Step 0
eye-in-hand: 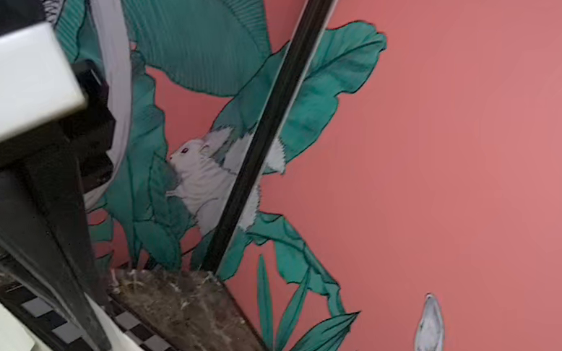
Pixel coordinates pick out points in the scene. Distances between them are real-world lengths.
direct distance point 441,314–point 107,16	0.632 m
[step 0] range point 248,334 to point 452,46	0.575 m
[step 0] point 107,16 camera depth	0.744 m
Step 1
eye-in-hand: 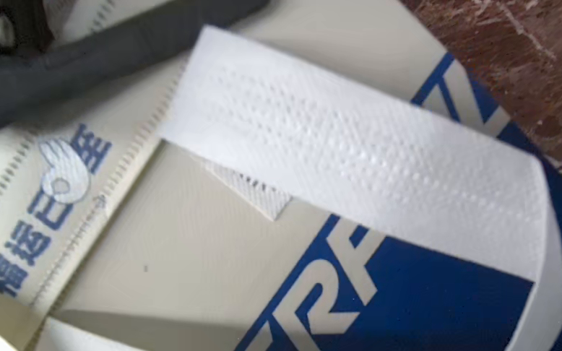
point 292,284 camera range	0.143 m
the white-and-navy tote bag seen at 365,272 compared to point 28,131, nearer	Point 28,131
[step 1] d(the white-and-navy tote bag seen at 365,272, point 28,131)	0.101 m
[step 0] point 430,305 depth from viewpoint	0.712 m
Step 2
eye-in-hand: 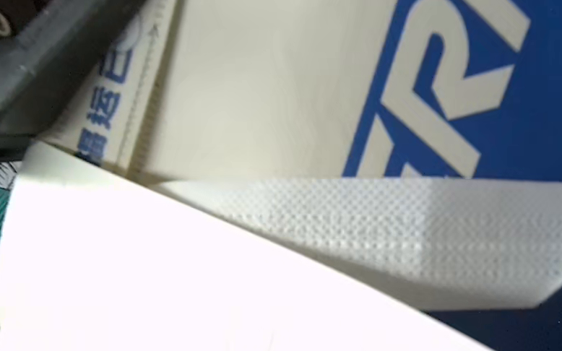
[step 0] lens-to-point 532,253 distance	0.628 m
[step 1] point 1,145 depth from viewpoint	0.124 m
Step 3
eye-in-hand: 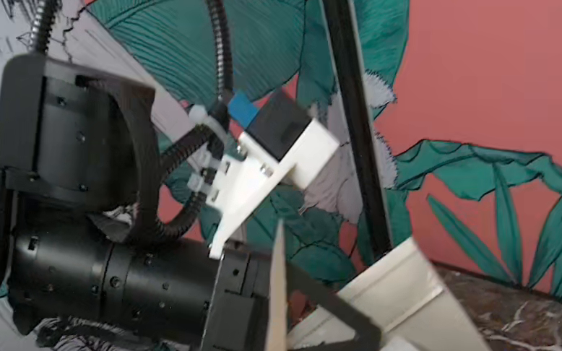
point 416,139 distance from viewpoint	0.825 m
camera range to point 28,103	0.227 m
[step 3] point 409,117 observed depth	0.821 m
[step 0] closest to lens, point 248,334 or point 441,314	Point 441,314
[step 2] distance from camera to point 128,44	0.120 m
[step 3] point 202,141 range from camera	0.268 m
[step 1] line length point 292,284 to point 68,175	0.069 m
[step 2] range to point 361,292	0.086 m
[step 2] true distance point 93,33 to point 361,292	0.083 m
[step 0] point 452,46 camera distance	0.759 m
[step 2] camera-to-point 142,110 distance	0.117 m
